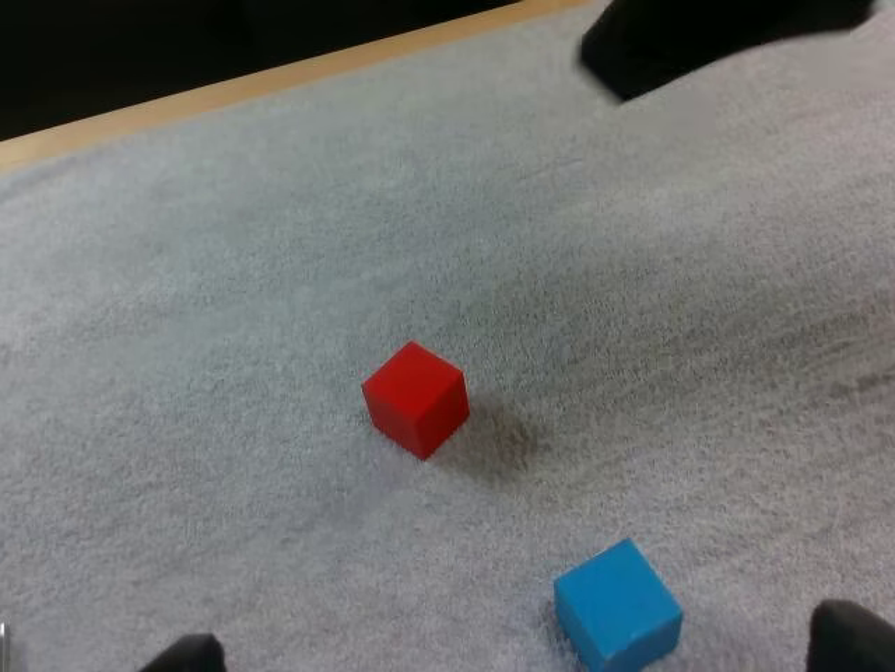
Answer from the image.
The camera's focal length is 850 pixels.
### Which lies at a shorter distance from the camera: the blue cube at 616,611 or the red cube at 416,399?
the blue cube

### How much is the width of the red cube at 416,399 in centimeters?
around 4.9 cm

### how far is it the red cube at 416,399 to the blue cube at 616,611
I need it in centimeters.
around 13.1 cm

